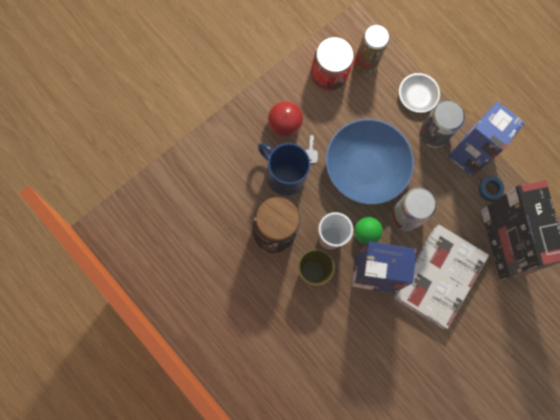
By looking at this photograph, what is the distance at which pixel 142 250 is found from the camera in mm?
1598

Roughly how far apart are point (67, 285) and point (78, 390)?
0.33 m

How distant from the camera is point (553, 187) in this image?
104.54 inches

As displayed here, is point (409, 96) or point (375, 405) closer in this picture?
point (375, 405)

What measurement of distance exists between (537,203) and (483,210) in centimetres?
20.8

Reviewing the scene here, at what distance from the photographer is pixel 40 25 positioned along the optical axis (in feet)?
8.77

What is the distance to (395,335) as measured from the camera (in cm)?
159.1

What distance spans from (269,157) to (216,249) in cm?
22.2

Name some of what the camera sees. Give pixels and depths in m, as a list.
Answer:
- jar [276,225]: 1.478 m
- cup [334,230]: 1.626 m

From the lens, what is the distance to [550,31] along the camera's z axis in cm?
277.9

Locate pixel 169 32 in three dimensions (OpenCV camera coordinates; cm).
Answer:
(-38.0, -60.9, 269.4)

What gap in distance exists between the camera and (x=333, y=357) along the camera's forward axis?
1.57 m

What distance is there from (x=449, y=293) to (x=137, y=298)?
62.8 centimetres

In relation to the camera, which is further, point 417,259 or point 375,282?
point 417,259

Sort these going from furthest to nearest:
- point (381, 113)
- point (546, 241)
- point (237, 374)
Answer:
point (381, 113) → point (237, 374) → point (546, 241)

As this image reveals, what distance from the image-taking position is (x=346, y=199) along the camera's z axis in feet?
5.40

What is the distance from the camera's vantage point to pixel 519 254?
1500 mm

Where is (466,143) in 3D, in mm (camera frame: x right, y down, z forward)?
(373, -132, 1566)
